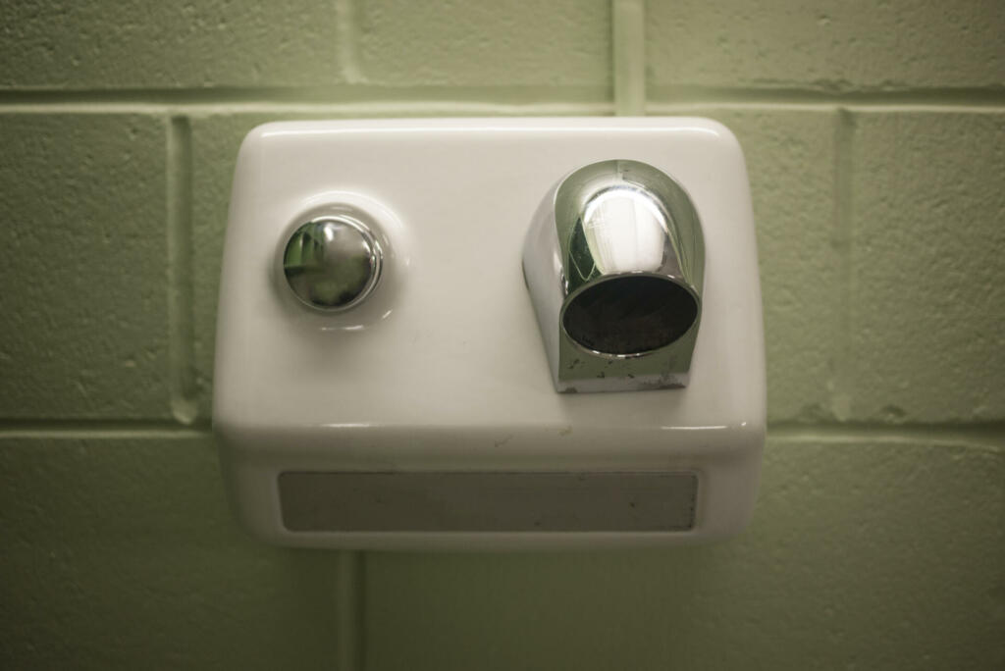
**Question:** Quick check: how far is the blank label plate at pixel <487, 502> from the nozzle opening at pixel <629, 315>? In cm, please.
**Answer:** Best guess: 11.9 centimetres.

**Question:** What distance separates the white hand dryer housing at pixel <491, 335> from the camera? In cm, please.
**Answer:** The white hand dryer housing at pixel <491, 335> sits about 37.9 centimetres away.

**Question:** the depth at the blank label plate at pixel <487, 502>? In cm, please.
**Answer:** Maybe 37.9 centimetres.

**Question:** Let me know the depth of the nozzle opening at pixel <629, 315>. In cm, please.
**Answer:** Around 34.6 centimetres.

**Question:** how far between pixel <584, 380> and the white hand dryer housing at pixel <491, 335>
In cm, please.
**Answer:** I'd say 5.3 centimetres.

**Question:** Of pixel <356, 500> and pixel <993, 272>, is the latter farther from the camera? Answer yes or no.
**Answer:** Yes

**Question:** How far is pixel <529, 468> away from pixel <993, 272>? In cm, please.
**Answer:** That's roughly 31.2 centimetres.

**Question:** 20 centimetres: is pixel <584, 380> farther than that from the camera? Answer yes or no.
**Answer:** Yes

